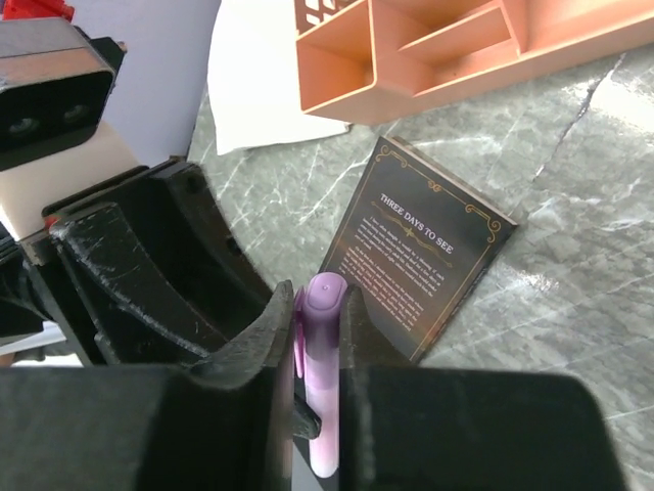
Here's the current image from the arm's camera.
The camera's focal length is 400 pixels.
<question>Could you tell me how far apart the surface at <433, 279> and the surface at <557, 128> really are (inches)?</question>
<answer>approximately 5.9 inches</answer>
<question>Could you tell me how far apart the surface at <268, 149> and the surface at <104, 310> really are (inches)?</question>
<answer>approximately 15.7 inches</answer>
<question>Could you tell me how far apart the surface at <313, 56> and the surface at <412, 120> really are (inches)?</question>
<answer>approximately 4.1 inches</answer>
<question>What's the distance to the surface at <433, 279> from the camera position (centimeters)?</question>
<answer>approximately 34.8 centimeters</answer>
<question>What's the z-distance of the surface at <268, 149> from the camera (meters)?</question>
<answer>approximately 0.522 meters</answer>
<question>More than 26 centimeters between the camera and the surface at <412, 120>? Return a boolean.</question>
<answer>true</answer>
